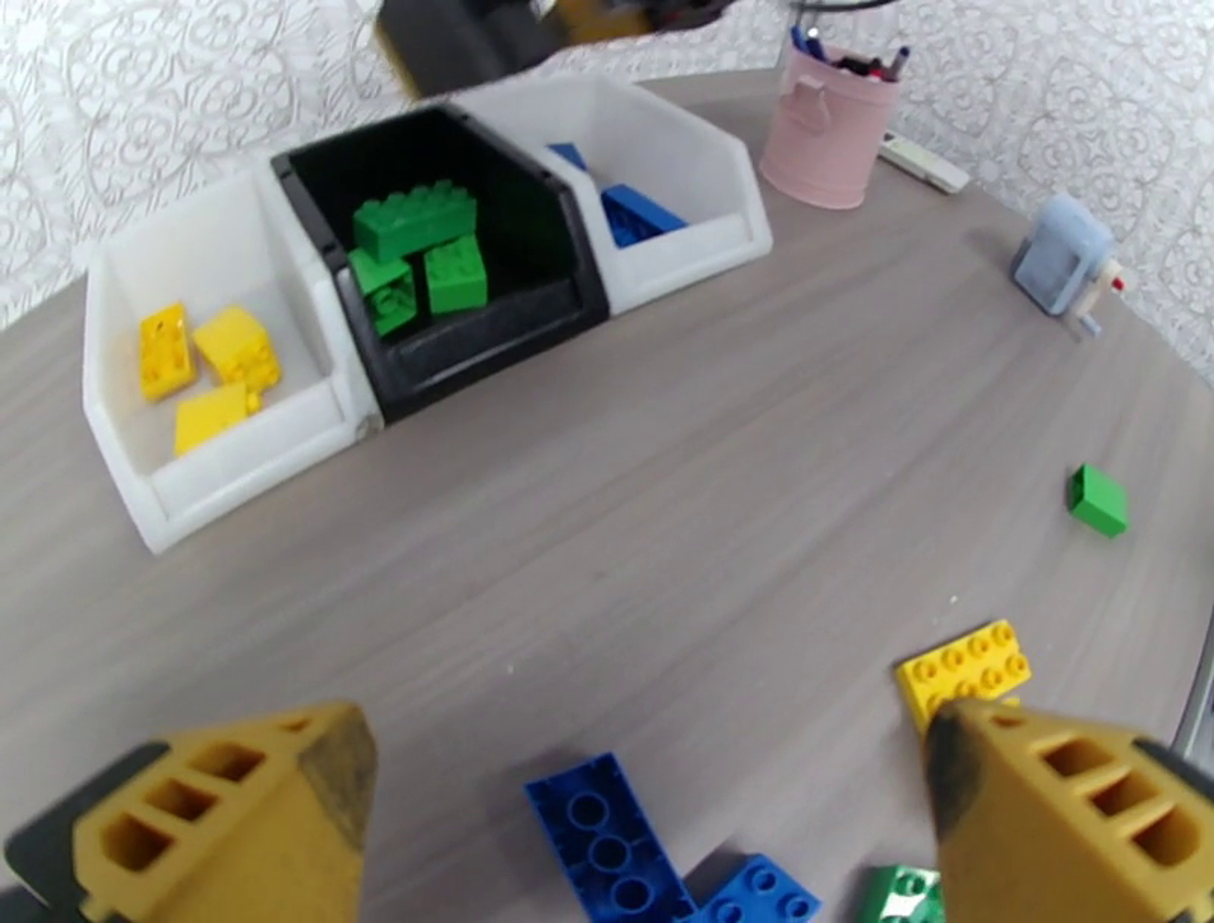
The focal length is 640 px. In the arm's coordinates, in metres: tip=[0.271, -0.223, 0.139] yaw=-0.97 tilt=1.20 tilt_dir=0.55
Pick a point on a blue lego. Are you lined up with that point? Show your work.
Blue lego: at (616, 867)
Going straight down, the gripper lands at: (598, 823)
Offset right in the picture ≈ 0.006 m
Offset up in the picture ≈ -0.016 m
Picture right, in the arm's axes = (cos(yaw), sin(yaw)) = (cos(-0.97), sin(-0.97)) = (0.565, -0.825)
Picture up, in the arm's axes = (-sin(yaw), cos(yaw)) = (0.825, 0.565)
Move = offset right × picture right + offset up × picture up = 0.006 × (0.565, -0.825) + (-0.016) × (0.825, 0.565) = (-0.010, -0.014) m
New position = tip + move = (0.271, -0.223) + (-0.010, -0.014) = (0.261, -0.237) m
Length of the move = √((-0.010)² + (-0.014)²) = 0.017 m
Lined up (within 0.02 m)? 0.017 < 0.02, so yes
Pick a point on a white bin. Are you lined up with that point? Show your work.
White bin: at (635, 138)
Going straight down, the gripper lands at: (598, 823)
Offset right in the picture ≈ 0.006 m
Offset up in the picture ≈ 0.386 m
Picture right, in the arm's axes = (cos(yaw), sin(yaw)) = (cos(-0.97), sin(-0.97)) = (0.565, -0.825)
Picture up, in the arm's axes = (-sin(yaw), cos(yaw)) = (0.825, 0.565)
Move = offset right × picture right + offset up × picture up = 0.006 × (0.565, -0.825) + 0.386 × (0.825, 0.565) = (0.322, 0.213) m
New position = tip + move = (0.271, -0.223) + (0.322, 0.213) = (0.593, -0.010) m
Length of the move = √(0.322² + 0.213²) = 0.386 m
Lined up (within 0.02 m)? 0.386 ≥ 0.02, so no
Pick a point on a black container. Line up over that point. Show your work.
Black container: at (545, 286)
Going straight down, the gripper lands at: (598, 823)
Offset right in the picture ≈ -0.034 m
Offset up in the picture ≈ 0.217 m
Picture right, in the arm's axes = (cos(yaw), sin(yaw)) = (cos(-0.97), sin(-0.97)) = (0.565, -0.825)
Picture up, in the arm's axes = (-sin(yaw), cos(yaw)) = (0.825, 0.565)
Move = offset right × picture right + offset up × picture up = -0.034 × (0.565, -0.825) + 0.217 × (0.825, 0.565) = (0.160, 0.151) m
New position = tip + move = (0.271, -0.223) + (0.160, 0.151) = (0.431, -0.072) m
Length of the move = √(0.160² + 0.151²) = 0.220 m
Lined up already (within 0.02 m)? 0.220 ≥ 0.02, so no
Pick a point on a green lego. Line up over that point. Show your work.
Green lego: at (1097, 504)
Going straight down, the gripper lands at: (598, 823)
Offset right in the picture ≈ 0.277 m
Offset up in the picture ≈ 0.136 m
Picture right, in the arm's axes = (cos(yaw), sin(yaw)) = (cos(-0.97), sin(-0.97)) = (0.565, -0.825)
Picture up, in the arm's axes = (-sin(yaw), cos(yaw)) = (0.825, 0.565)
Move = offset right × picture right + offset up × picture up = 0.277 × (0.565, -0.825) + 0.136 × (0.825, 0.565) = (0.269, -0.152) m
New position = tip + move = (0.271, -0.223) + (0.269, -0.152) = (0.540, -0.375) m
Length of the move = √(0.269² + (-0.152)²) = 0.309 m
Lined up already (within 0.02 m)? 0.309 ≥ 0.02, so no
